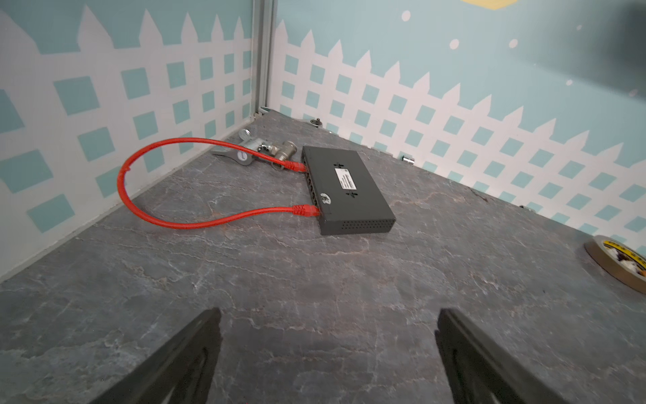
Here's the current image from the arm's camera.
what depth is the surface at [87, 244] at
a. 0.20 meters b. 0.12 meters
a. 0.20 meters
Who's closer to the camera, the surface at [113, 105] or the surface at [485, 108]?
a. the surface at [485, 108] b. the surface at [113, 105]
b. the surface at [113, 105]
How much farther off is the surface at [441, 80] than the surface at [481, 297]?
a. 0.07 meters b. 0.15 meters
b. 0.15 meters
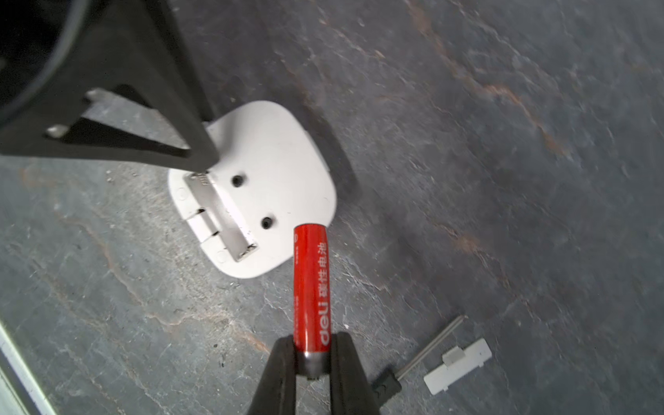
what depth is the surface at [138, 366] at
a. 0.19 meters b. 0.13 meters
a. 0.19 meters
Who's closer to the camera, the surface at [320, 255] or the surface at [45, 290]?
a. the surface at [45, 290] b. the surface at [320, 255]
b. the surface at [320, 255]
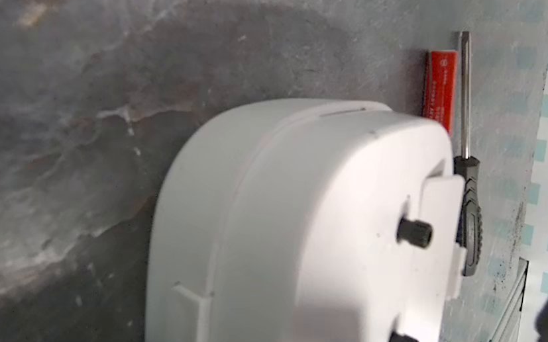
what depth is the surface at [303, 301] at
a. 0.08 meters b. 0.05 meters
a. 0.08 meters
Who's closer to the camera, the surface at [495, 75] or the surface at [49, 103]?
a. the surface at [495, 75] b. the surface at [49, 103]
b. the surface at [49, 103]
